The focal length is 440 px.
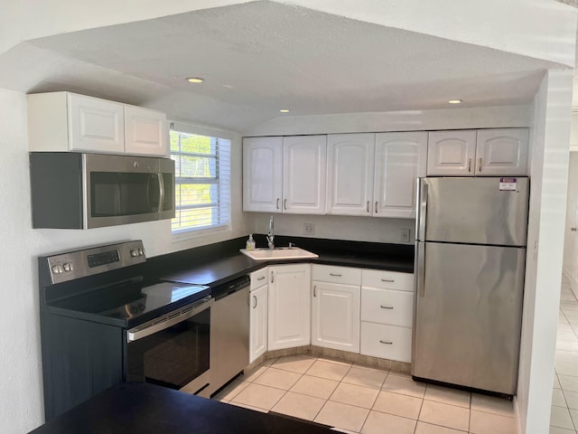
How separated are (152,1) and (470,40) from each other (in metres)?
1.22

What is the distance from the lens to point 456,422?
2848mm

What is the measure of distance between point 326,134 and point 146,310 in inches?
91.3

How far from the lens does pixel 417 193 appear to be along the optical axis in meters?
3.29

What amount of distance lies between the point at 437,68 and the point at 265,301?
7.25 ft

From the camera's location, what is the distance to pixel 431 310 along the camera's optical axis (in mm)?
3242

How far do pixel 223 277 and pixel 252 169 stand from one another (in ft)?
4.92

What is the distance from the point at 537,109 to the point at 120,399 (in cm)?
273

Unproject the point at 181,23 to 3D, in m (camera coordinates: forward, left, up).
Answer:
(1.58, 0.39, 0.70)

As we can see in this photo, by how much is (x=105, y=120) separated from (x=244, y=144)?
6.64 feet

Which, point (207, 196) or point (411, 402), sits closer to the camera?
point (411, 402)

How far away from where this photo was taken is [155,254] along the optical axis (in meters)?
3.19

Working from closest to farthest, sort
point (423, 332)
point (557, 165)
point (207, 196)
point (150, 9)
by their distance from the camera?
point (150, 9), point (557, 165), point (423, 332), point (207, 196)

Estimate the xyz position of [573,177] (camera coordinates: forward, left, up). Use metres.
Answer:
(6.73, -4.39, 0.61)

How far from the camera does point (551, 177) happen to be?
7.37ft

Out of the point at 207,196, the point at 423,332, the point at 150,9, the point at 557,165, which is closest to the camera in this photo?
the point at 150,9

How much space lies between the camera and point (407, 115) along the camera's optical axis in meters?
3.61

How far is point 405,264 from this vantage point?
3.61 meters

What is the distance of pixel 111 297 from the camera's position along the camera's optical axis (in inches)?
98.0

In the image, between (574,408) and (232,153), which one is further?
(232,153)

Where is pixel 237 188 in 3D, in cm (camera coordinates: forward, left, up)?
(424, 50, 28)

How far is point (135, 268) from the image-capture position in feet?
9.61
